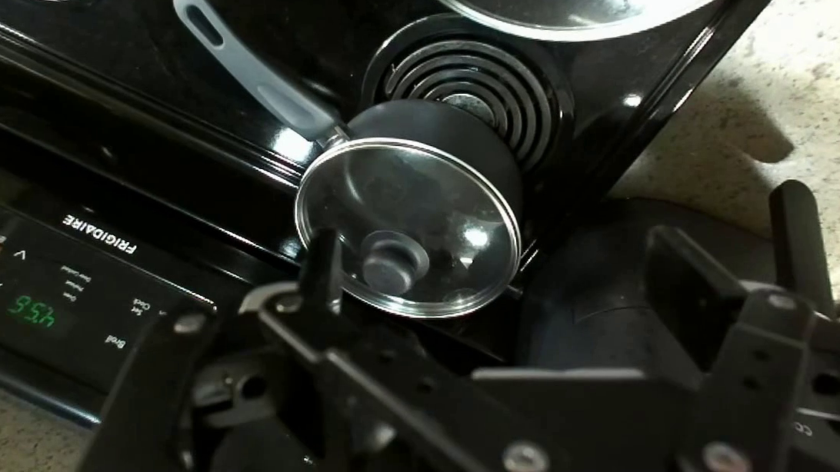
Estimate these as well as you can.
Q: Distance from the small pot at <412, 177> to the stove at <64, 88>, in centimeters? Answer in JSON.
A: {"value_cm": 39.7}
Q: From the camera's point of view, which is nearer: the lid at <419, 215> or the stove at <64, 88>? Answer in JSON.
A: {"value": "lid"}
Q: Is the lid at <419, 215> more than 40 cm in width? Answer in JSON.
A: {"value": false}
